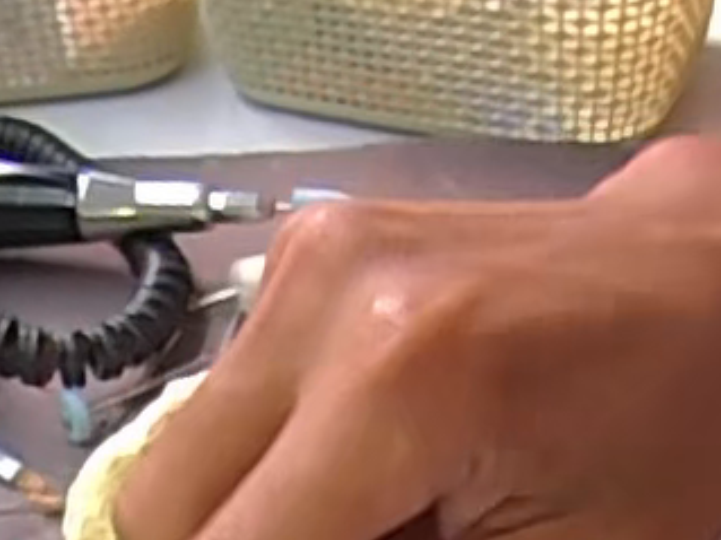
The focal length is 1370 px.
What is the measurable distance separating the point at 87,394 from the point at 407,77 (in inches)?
5.93

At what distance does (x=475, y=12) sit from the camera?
0.396 meters

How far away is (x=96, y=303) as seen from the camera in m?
0.377

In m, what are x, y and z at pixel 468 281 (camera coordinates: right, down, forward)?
(0.016, 0.002, 0.207)

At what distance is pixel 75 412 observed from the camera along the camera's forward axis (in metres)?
0.320

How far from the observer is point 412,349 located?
0.628 ft

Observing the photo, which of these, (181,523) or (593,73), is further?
(593,73)

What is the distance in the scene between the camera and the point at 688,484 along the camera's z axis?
0.220 meters

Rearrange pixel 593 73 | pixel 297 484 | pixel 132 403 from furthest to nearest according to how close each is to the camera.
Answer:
pixel 593 73, pixel 132 403, pixel 297 484

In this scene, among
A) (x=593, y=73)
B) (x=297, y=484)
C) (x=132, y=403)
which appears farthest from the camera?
(x=593, y=73)

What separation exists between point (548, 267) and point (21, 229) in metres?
0.194

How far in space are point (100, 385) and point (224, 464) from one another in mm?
122

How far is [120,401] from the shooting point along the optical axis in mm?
330

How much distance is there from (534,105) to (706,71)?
68 mm

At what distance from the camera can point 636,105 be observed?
40.6cm

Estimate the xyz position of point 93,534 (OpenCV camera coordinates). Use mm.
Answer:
(-53, 53, 272)

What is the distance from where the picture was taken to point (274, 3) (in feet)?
1.384

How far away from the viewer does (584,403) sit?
0.669 feet

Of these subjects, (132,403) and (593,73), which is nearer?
(132,403)

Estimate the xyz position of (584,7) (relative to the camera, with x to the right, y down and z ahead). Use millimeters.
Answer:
(61, -73, 383)

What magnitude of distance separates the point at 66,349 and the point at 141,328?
0.071ft

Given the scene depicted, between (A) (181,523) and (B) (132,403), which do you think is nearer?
(A) (181,523)

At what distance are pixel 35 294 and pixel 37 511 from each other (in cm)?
9.2
